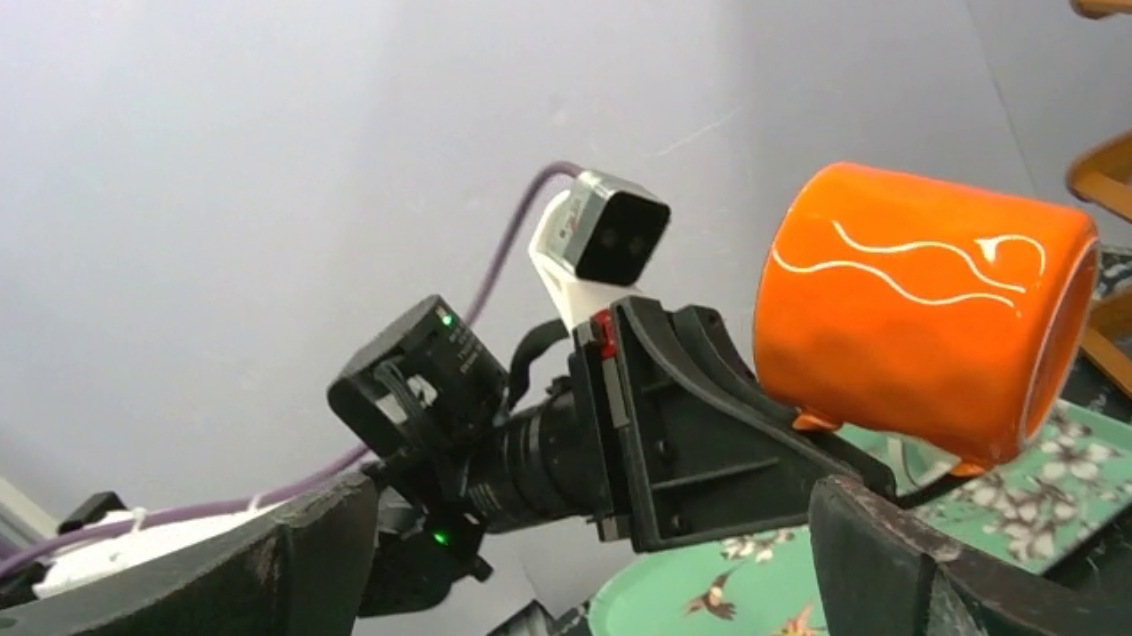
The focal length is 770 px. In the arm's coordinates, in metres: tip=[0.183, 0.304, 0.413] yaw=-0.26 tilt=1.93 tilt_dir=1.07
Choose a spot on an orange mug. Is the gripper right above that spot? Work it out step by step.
Orange mug: at (924, 299)
Going straight down, the gripper lands: below the picture
Error right in the picture ≈ 0.086 m
Error up in the picture ≈ 0.085 m
Picture right, in the arm's axes = (cos(yaw), sin(yaw)) = (cos(-0.26), sin(-0.26)) = (0.966, -0.257)
Picture up, in the arm's axes = (-sin(yaw), cos(yaw)) = (0.257, 0.966)
Move = error right × picture right + error up × picture up = 0.086 × (0.966, -0.257) + 0.085 × (0.257, 0.966) = (0.105, 0.060) m
Goal = tip + move = (0.183, 0.304) + (0.105, 0.060) = (0.288, 0.364) m
Length of the move = √(0.105² + 0.060²) = 0.121 m
Lined up (within 0.02 m)? 0.121 ≥ 0.02, so no
